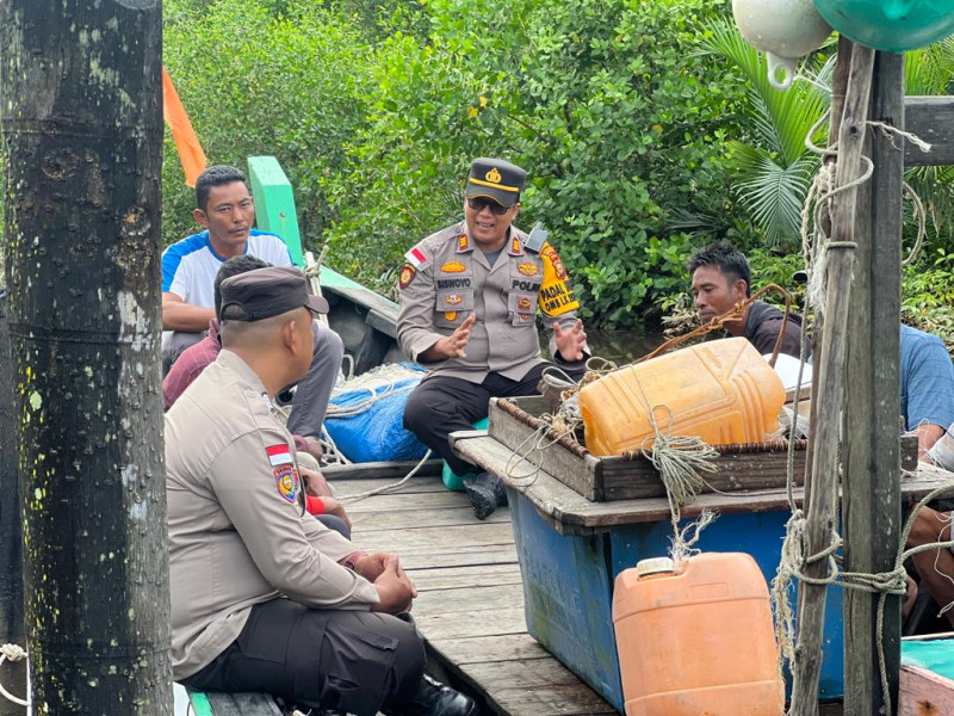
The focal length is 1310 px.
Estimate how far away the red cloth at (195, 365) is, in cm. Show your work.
Opposite edges: (214, 319), (165, 411)
True span ≈ 37.7 cm
Span in pixels = √((214 - 165)² + (411 - 319)²) = 104 px
Distance = focal length · true span / span in pixels = 1310 · 37.7 / 104 = 474.9 cm
